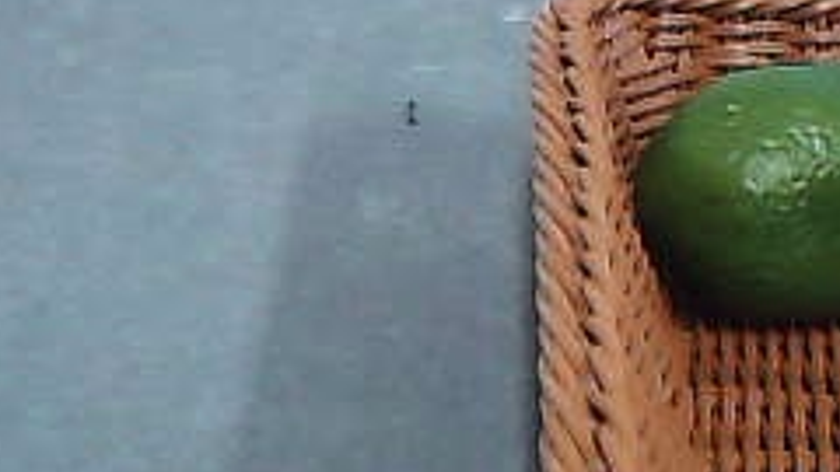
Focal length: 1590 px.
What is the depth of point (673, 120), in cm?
35.4
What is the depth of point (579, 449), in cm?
23.4
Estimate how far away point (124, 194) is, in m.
0.410
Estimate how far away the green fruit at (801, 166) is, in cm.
35.5
